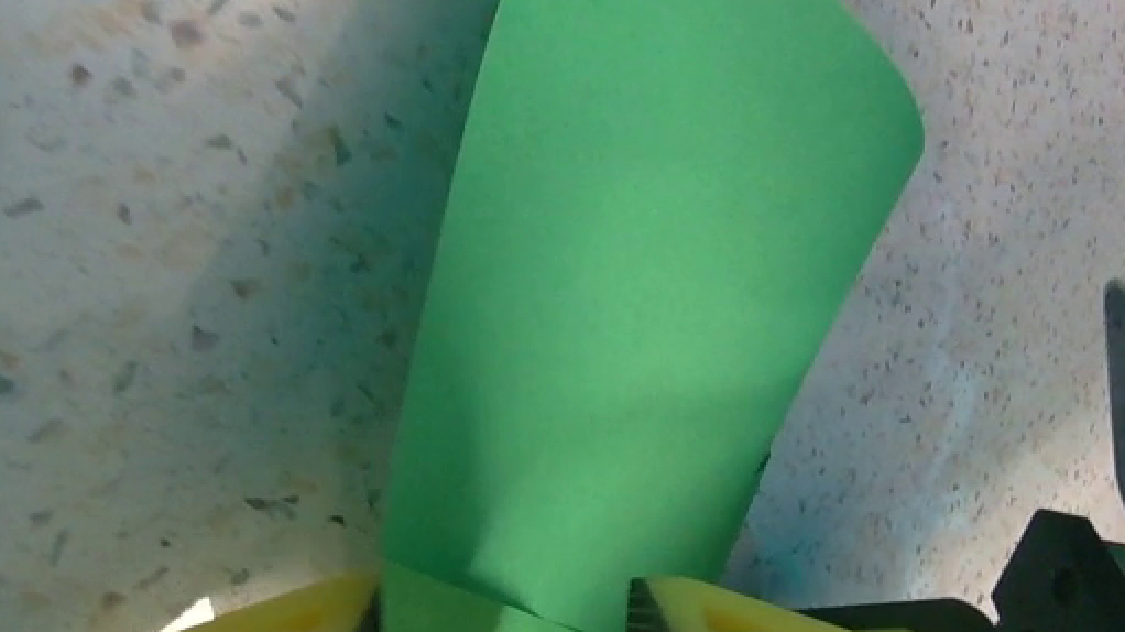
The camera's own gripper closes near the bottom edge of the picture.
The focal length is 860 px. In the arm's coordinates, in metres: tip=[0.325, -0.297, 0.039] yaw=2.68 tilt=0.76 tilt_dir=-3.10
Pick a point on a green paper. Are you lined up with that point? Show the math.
Green paper: pixel (694, 139)
Going straight down, the gripper lands at: (397, 547)
Error right in the image ≈ 0.046 m
Error up in the image ≈ 0.054 m
Image right, in the arm's axes = (cos(yaw), sin(yaw)) = (cos(2.68), sin(2.68)) = (-0.895, 0.445)
Image up, in the arm's axes = (-sin(yaw), cos(yaw)) = (-0.445, -0.895)
Move = error right * image right + error up * image up = 0.046 * (-0.895, 0.445) + 0.054 * (-0.445, -0.895) = (-0.065, -0.028) m
Target = tip + move = (0.325, -0.297) + (-0.065, -0.028) = (0.260, -0.325) m
Distance to move = sqrt((-0.065)^2 + (-0.028)^2) = 0.071 m
Lined up (within 0.02 m)? 0.071 >= 0.02, so no
